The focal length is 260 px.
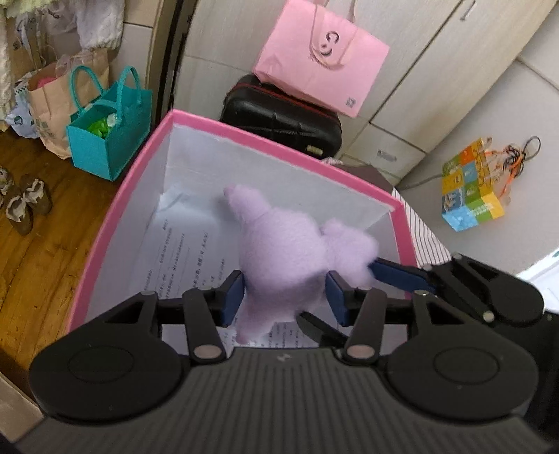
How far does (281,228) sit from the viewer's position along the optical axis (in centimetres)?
15.2

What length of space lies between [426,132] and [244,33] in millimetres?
780

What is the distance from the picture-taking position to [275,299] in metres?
0.138

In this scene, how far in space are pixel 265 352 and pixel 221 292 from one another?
0.050 metres

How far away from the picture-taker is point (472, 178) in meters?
0.650

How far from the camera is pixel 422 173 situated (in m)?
1.042

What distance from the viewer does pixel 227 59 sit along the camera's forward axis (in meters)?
0.711

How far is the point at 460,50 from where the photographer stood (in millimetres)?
594

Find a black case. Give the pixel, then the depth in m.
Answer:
(280, 119), 0.665 m

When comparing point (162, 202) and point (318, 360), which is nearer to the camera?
point (318, 360)

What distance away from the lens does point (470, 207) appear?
0.630m

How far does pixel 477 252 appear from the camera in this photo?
25.81 inches

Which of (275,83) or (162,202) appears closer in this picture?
(162,202)

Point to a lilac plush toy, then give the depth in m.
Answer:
(280, 251), 0.143 m

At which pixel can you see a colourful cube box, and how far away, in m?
(472,185), 0.639 m

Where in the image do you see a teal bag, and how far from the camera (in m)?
(105, 140), 0.571 m

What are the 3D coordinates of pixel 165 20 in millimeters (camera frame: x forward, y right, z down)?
(689, -432, -721)

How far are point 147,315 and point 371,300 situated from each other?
80 mm

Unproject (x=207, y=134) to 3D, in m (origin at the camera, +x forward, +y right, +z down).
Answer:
(0.173, -0.053, -0.057)

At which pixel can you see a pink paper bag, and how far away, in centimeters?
(321, 56), 59.7 centimeters

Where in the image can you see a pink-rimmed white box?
(286, 174)

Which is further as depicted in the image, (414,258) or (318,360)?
(414,258)

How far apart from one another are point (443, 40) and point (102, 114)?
1152 mm
